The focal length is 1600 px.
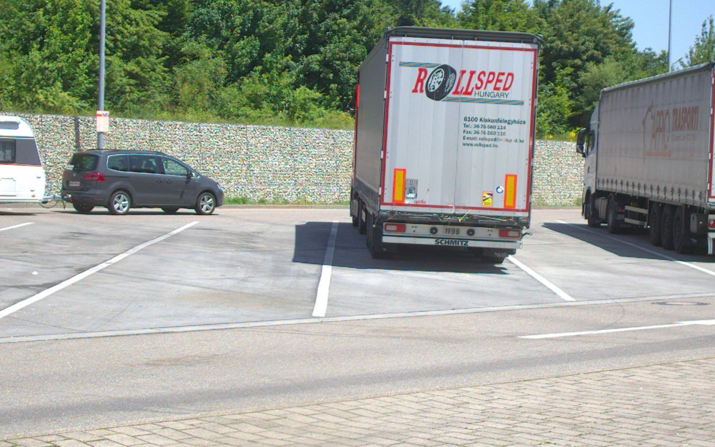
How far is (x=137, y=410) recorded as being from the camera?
10484 mm

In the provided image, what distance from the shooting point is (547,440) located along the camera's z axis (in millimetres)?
9008

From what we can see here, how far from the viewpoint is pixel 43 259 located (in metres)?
25.7

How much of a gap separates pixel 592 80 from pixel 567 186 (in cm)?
798

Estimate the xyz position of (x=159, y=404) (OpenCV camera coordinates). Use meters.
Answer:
(-1.35, 1.22, 10.93)

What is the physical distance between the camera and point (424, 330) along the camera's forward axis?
1737cm

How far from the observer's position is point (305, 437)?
891 centimetres

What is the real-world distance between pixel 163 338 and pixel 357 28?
44.5 metres

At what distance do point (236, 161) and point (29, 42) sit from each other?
7.64 m

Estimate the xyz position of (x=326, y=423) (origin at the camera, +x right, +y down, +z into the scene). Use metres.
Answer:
(-0.18, 1.15, 9.30)

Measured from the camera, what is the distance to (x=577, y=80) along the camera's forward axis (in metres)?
69.6

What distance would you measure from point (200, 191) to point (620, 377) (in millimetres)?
33053

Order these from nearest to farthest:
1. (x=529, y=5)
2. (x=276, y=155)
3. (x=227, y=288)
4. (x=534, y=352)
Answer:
(x=534, y=352)
(x=227, y=288)
(x=276, y=155)
(x=529, y=5)

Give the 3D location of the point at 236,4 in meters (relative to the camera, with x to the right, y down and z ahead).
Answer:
(-4.31, -7.71, 56.96)

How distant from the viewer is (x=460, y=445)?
8691mm

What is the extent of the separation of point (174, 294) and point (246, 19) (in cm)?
3660

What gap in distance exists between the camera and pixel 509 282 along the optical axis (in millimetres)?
24993

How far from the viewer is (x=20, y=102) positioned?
4841 centimetres

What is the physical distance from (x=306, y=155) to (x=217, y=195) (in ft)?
33.8

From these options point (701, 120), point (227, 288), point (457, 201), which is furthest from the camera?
point (701, 120)

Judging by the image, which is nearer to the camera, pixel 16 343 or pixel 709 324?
pixel 16 343

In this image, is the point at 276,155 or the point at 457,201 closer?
the point at 457,201

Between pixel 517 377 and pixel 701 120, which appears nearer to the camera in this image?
pixel 517 377
